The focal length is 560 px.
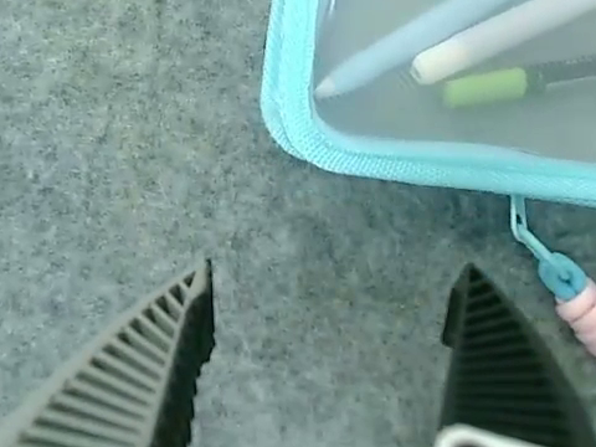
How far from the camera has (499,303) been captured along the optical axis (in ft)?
0.367

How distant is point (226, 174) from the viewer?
0.579 ft

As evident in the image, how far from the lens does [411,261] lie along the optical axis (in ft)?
0.580

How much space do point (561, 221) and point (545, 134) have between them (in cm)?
2.8

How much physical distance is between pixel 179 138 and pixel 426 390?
0.109 meters

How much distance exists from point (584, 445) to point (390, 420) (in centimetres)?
9.8

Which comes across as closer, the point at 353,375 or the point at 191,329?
the point at 191,329

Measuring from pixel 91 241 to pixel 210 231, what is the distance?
3.7cm

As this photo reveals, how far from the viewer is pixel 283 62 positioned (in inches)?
6.79

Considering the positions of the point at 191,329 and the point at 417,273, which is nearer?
the point at 191,329

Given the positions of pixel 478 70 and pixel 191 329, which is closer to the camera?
pixel 191 329

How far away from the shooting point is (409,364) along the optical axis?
174 millimetres

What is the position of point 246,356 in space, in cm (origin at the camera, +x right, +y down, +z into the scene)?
(-1.6, 4.1, 17.4)

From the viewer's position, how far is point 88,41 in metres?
0.177

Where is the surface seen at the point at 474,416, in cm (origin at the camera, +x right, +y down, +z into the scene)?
(2.6, 2.9, 8.5)

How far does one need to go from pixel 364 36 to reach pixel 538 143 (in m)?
0.064

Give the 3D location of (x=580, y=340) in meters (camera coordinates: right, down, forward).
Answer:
(0.086, 0.036, 0.175)

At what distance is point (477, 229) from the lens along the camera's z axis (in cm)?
17.7

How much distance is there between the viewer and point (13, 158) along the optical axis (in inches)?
6.84

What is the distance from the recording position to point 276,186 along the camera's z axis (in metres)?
0.177

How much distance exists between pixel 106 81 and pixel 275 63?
2.14 inches
